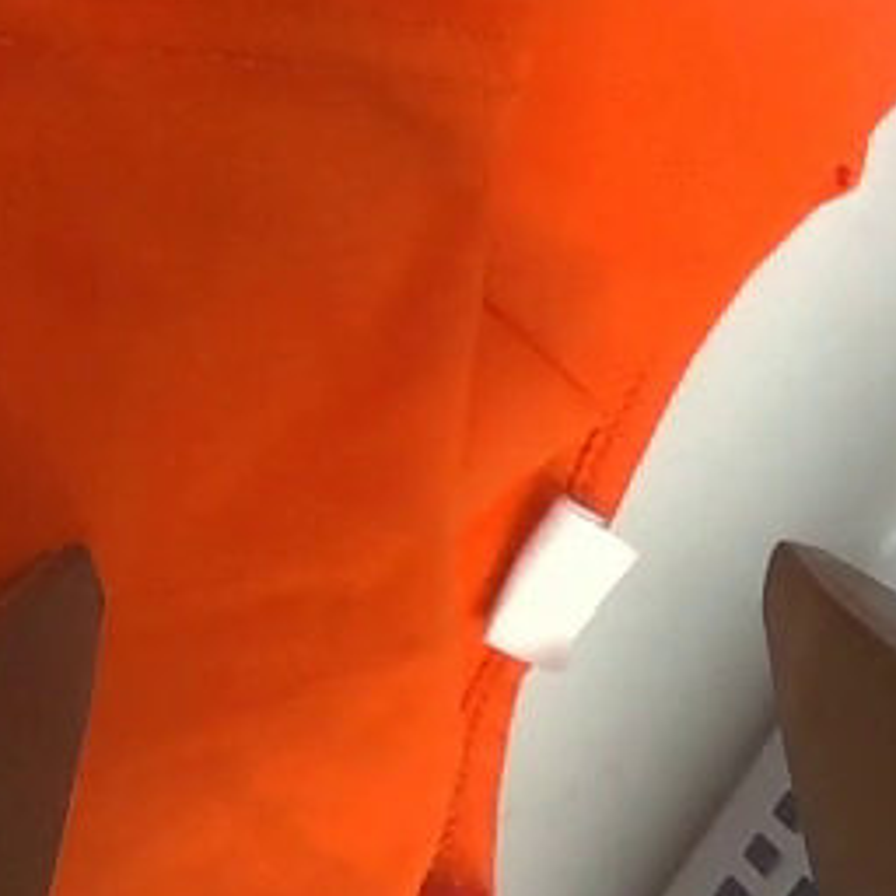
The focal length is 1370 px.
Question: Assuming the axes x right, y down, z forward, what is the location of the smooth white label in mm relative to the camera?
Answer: (21, 26, 222)

